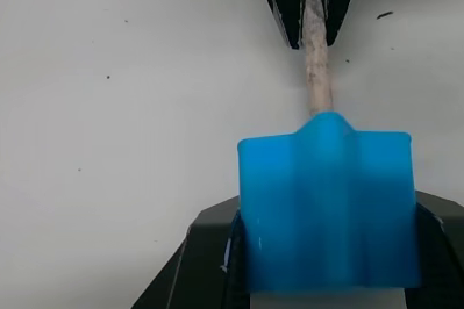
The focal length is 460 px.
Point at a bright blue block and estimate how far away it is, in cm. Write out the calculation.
Position in the image: (326, 188)
Edges: (323, 113), (332, 289)
Apparent span = sqrt((332 - 323)^2 + (289 - 113)^2) = 176 px
Real span ≈ 3.0 cm
Depth = focal length * real span / apparent span = 460 * 3.0 / 176 = 7.8 cm
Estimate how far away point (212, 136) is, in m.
0.101
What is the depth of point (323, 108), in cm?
9.2
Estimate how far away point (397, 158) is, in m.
0.082
